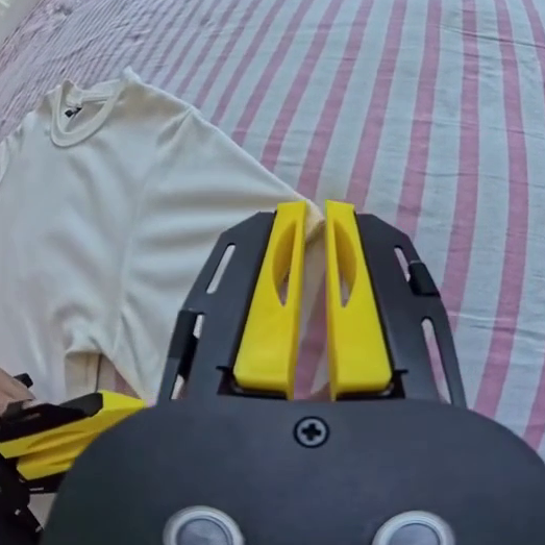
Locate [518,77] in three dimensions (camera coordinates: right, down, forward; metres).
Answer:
(0.226, -0.169, 0.164)

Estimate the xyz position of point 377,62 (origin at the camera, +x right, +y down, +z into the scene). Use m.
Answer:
(0.099, -0.201, 0.220)

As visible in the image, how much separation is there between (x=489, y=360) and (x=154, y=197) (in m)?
0.316

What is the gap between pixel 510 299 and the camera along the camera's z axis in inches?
6.19

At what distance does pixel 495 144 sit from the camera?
17.1cm

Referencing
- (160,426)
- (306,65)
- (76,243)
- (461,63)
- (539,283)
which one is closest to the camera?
(160,426)

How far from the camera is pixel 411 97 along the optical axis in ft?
0.669

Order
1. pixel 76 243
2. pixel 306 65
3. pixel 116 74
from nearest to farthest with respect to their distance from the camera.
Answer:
pixel 306 65
pixel 76 243
pixel 116 74

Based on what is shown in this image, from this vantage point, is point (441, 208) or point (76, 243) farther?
point (76, 243)

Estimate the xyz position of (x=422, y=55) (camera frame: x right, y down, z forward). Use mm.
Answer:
(143, -204, 204)

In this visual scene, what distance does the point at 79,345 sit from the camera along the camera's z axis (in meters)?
0.271

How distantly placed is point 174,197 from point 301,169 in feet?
0.411

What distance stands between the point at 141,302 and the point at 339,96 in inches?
10.38

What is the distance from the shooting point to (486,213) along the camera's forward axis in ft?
0.560

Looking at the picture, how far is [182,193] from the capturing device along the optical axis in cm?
26.4

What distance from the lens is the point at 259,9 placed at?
0.961 ft

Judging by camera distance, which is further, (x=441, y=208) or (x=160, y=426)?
(x=441, y=208)

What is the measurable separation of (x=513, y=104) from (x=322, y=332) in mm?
251

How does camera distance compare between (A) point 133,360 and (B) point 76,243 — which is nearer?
(A) point 133,360

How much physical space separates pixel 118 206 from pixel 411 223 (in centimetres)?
29.6

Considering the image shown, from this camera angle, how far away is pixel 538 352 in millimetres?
143

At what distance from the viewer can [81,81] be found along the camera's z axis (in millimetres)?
436

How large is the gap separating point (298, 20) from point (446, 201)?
28.6cm
